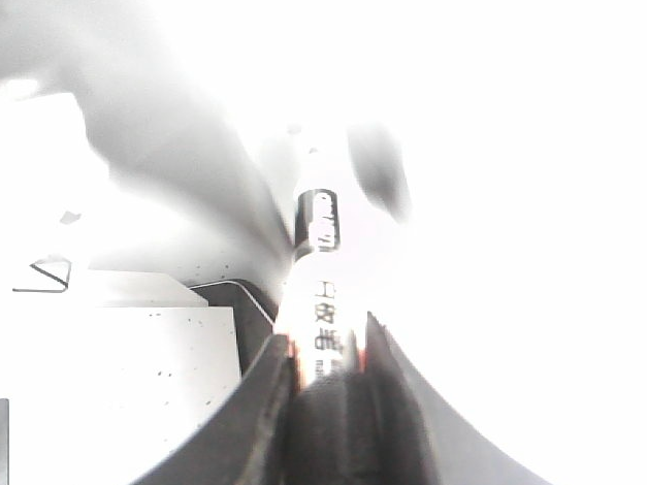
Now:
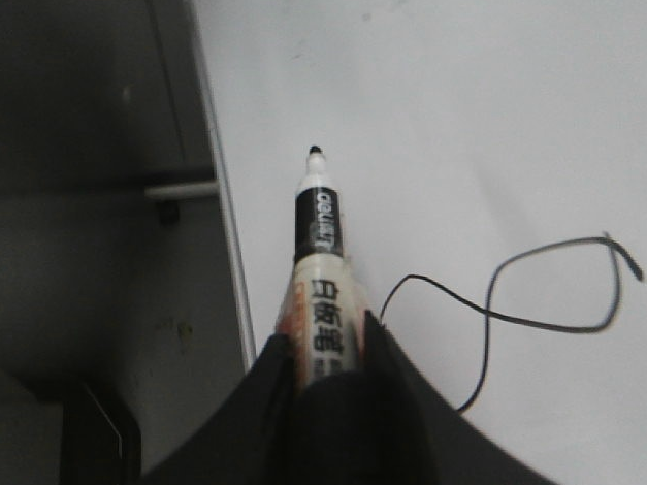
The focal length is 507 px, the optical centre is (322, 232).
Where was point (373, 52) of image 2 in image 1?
out of view
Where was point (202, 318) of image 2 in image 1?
hidden
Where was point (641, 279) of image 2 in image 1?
out of view
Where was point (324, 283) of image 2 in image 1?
moved
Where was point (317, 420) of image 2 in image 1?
on the gripper
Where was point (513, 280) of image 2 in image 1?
out of view
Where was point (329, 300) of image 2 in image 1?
moved
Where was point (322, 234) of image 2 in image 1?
moved
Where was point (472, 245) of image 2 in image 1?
out of view
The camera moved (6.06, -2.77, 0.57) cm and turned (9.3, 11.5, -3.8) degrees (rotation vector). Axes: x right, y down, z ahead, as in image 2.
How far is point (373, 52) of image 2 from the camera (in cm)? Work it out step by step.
In image 1: out of view, so can't triangulate
Depth ≈ 36.5 cm
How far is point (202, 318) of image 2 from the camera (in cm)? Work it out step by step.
In image 1: hidden, so can't triangulate
Depth ≈ 110.0 cm
